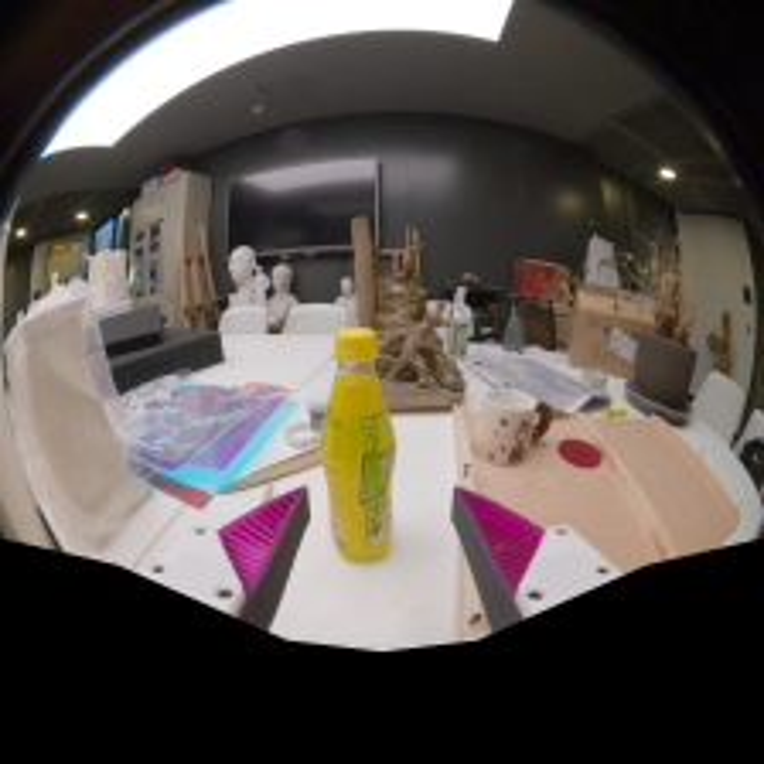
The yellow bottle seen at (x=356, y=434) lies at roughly 214mm from the camera.
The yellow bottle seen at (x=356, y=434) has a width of 55mm.
